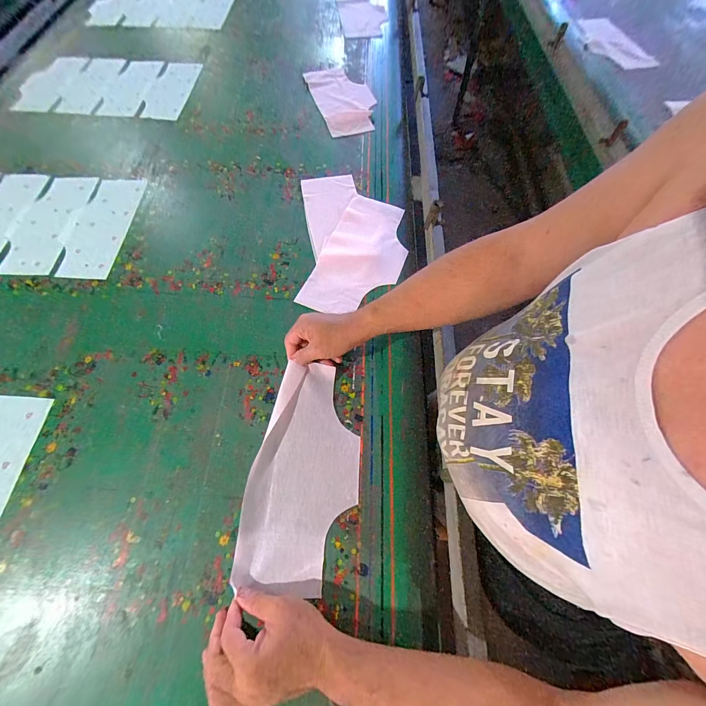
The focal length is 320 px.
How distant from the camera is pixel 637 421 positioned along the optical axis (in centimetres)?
21.4

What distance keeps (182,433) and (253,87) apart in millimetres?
966

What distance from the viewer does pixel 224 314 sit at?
0.599m

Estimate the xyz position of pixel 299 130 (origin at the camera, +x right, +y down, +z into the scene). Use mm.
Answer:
(-144, -594, 855)

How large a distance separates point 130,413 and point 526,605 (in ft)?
2.049

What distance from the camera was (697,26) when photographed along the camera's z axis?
1.083 m

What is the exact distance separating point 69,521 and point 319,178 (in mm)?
789

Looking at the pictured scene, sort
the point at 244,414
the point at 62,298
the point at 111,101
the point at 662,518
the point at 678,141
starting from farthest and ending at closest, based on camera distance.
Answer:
1. the point at 111,101
2. the point at 62,298
3. the point at 244,414
4. the point at 678,141
5. the point at 662,518

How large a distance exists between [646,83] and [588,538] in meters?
1.484

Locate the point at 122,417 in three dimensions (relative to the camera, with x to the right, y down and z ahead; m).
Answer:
(-0.367, 0.103, 0.510)

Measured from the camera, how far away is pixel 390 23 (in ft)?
3.531

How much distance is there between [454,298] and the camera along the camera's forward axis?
1.448ft

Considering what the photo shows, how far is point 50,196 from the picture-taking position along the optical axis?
719 mm

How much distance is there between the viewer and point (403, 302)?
1.520 ft

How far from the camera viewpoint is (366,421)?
520mm

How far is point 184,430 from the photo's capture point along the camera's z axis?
0.506m

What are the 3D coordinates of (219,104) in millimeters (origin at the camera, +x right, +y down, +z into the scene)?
(-369, -687, 884)

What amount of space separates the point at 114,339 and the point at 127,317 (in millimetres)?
46

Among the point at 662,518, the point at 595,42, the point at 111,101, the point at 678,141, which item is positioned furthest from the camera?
the point at 595,42

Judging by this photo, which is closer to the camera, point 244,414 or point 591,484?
point 591,484

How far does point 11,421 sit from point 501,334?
2.418 ft

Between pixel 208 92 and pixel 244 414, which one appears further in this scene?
pixel 208 92

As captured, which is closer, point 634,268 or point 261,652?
point 634,268
